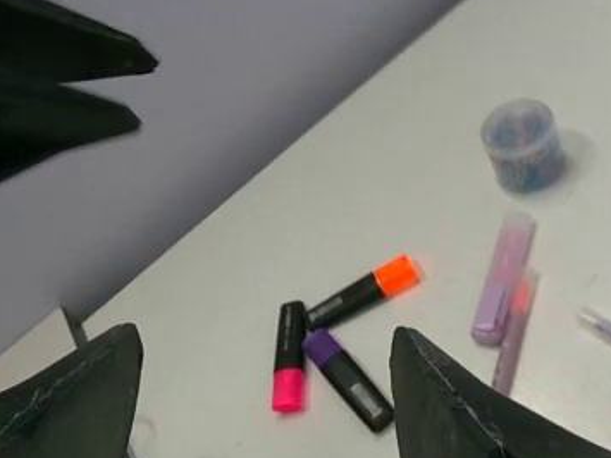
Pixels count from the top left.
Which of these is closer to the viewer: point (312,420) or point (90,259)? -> Point (312,420)
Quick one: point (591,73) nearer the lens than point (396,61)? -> Yes
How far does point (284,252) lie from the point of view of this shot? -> Roughly 671 millimeters
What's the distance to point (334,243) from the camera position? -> Roughly 647 millimeters
